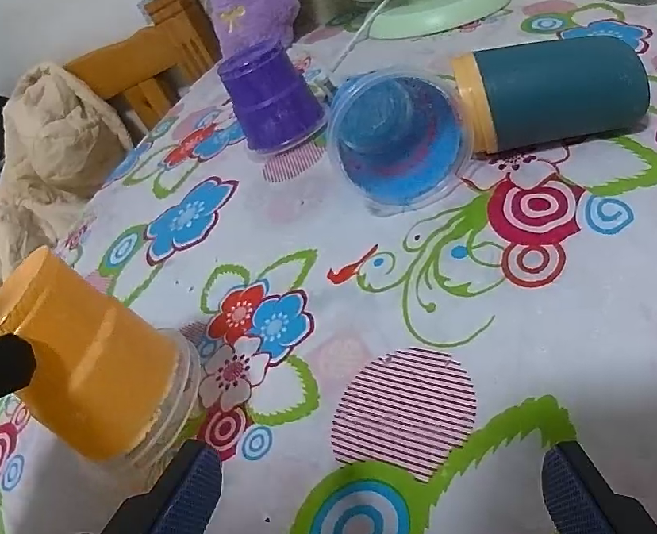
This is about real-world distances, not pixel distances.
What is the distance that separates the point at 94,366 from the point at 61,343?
0.015 metres

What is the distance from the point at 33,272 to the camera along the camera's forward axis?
0.507ft

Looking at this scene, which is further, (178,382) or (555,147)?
(555,147)

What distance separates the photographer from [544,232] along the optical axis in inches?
8.47

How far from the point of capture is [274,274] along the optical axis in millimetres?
274

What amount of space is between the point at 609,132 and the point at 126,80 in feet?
2.671

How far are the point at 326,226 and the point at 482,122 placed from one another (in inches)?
4.22

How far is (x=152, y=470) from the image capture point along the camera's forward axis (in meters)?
0.178

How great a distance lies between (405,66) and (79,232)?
0.356 m

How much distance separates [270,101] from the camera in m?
0.347

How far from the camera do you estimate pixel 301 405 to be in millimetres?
205

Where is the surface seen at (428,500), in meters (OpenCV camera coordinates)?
(0.034, 0.081, 0.153)

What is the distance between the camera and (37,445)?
0.265m

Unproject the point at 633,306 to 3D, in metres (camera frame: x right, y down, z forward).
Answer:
(0.122, 0.014, 0.168)

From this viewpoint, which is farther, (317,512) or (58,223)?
(58,223)

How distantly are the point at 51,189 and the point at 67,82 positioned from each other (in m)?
0.212

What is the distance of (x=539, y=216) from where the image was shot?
0.222 meters

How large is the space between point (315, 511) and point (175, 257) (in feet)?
0.730

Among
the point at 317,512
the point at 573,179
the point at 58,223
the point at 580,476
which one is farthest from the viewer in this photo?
the point at 58,223

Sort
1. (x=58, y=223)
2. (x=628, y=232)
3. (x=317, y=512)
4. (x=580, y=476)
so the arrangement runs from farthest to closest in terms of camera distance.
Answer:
(x=58, y=223)
(x=628, y=232)
(x=317, y=512)
(x=580, y=476)

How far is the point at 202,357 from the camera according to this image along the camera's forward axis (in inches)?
9.93

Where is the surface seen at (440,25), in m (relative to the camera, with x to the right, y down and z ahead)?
(0.109, -0.252, 0.452)

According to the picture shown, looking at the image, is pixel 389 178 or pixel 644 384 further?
pixel 389 178
